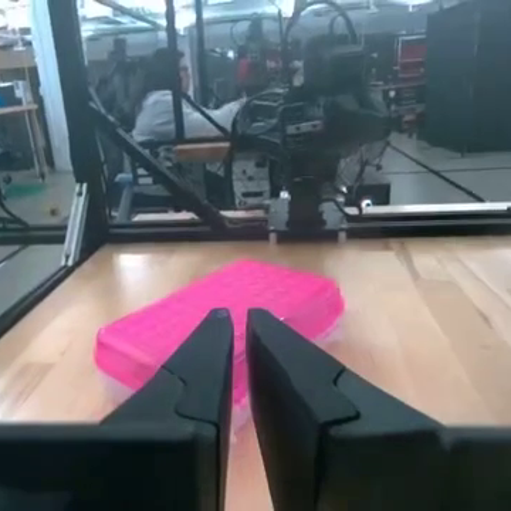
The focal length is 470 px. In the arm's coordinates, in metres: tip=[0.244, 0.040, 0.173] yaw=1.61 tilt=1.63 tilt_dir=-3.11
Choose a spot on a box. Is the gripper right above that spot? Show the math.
Box: pixel (293, 290)
Where the gripper would land: below the picture
Error right in the picture ≈ 0.065 m
Error up in the picture ≈ 0.295 m
Picture right, in the arm's axes = (cos(yaw), sin(yaw)) = (cos(1.61), sin(1.61)) = (-0.039, 0.999)
Picture up, in the arm's axes = (-sin(yaw), cos(yaw)) = (-0.999, -0.039)
Move = error right · picture right + error up · picture up = 0.065 · (-0.039, 0.999) + 0.295 · (-0.999, -0.039) = (-0.297, 0.053) m
Goal = tip + move = (0.244, 0.040) + (-0.297, 0.053) = (-0.053, 0.093) m
Length of the move = √((-0.297)² + 0.053²) = 0.302 m
Lined up (within 0.02 m)? 0.302 ≥ 0.02, so no
